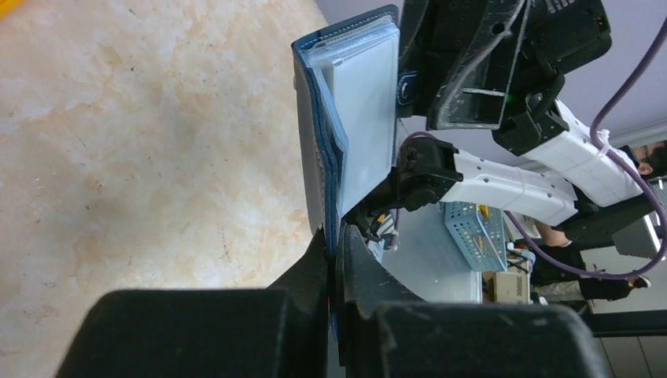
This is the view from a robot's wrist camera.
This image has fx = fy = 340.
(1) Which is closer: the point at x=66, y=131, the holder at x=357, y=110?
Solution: holder at x=357, y=110
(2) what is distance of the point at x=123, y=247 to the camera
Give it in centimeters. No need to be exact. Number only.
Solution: 25
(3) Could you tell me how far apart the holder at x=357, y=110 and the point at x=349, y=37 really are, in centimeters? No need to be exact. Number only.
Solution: 3
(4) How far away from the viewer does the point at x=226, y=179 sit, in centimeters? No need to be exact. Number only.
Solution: 34
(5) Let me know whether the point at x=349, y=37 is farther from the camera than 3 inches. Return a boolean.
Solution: true
